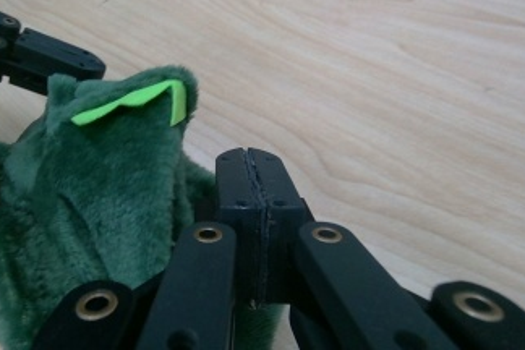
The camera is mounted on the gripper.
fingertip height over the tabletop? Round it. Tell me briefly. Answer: I'd estimate 0.07 meters.
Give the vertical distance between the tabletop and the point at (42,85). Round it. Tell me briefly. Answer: Its height is 0.07 meters.
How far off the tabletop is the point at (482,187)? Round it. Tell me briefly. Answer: Its height is 0.00 meters.
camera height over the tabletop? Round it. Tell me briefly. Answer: The camera is at 0.16 meters.
